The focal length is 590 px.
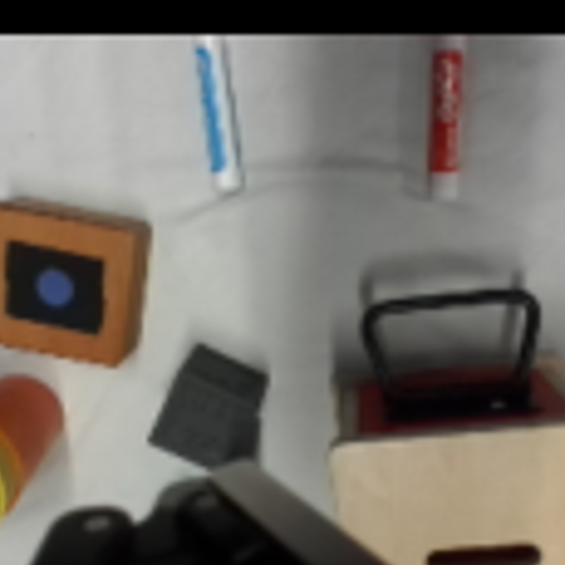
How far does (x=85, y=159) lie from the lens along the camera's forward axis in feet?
1.305

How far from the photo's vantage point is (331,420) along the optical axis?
0.419 metres

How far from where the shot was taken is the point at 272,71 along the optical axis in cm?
37.8

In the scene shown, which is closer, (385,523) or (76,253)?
(385,523)

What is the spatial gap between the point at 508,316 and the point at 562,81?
0.147 meters

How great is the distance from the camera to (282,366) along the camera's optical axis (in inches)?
16.35

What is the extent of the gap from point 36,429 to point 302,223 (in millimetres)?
220

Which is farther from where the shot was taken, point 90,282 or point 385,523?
point 90,282

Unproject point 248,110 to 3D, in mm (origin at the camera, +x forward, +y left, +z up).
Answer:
(384, 21, 105)

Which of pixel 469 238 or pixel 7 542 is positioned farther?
pixel 7 542

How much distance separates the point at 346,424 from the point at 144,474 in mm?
167

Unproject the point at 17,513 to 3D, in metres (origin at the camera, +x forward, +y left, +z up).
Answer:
(0.456, 0.209, -0.182)

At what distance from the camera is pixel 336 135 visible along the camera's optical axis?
15.06 inches

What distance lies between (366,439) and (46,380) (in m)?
0.249

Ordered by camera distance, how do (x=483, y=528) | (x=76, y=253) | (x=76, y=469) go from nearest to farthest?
1. (x=483, y=528)
2. (x=76, y=253)
3. (x=76, y=469)

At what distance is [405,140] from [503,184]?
0.068m

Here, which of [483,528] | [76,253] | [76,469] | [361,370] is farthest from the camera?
[76,469]

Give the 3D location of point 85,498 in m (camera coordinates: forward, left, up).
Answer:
(0.449, 0.152, -0.168)

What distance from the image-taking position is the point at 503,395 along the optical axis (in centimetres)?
34.1

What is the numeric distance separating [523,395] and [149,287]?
0.251 meters

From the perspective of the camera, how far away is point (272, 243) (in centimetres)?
39.9

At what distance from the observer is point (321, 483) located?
42.9 centimetres

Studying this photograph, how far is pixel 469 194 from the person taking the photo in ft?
1.256
